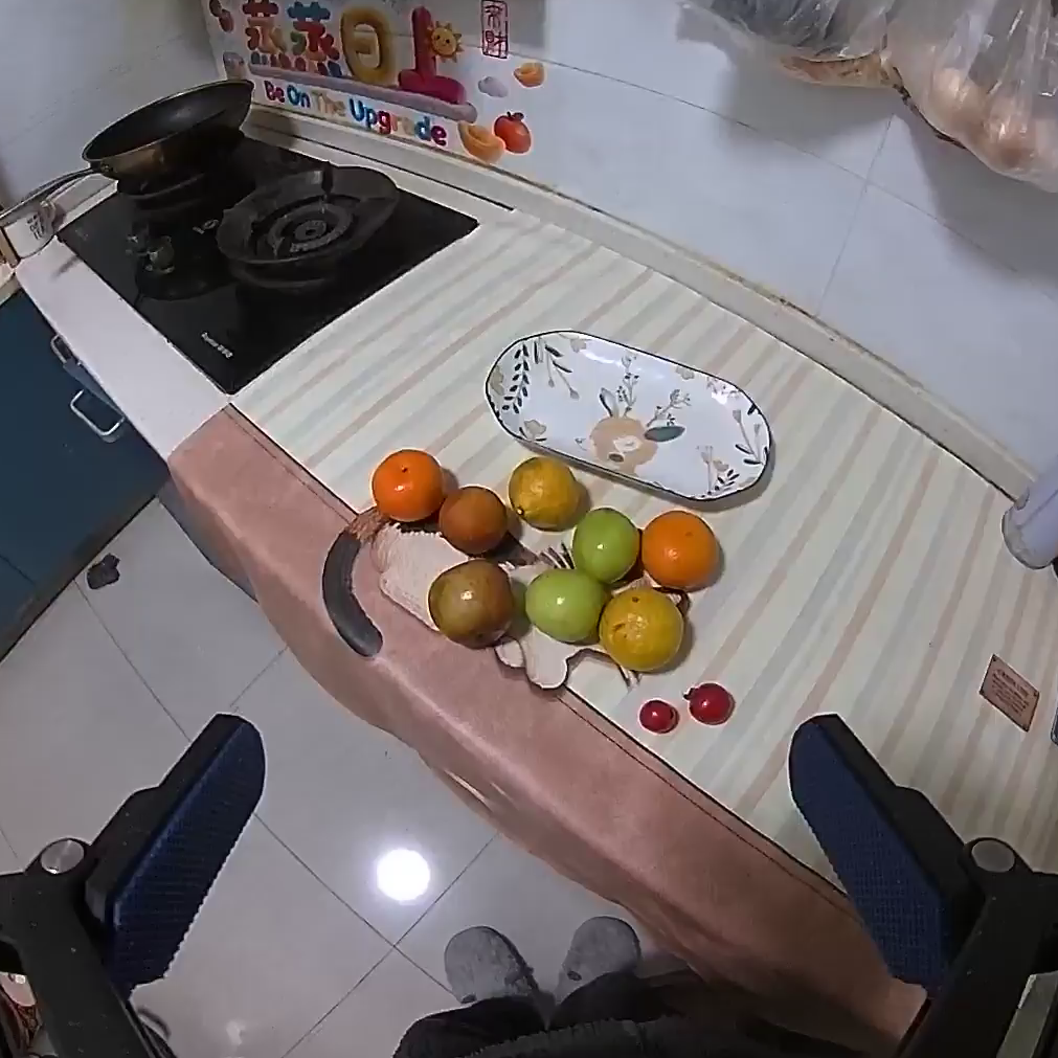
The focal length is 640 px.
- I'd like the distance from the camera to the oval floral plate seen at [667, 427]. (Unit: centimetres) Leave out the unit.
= 61.0
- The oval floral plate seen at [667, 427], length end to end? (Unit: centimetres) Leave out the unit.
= 28.2
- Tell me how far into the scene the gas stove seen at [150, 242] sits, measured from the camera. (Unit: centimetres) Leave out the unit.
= 75.2
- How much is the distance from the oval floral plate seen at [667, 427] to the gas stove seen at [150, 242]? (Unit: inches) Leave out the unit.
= 30.2
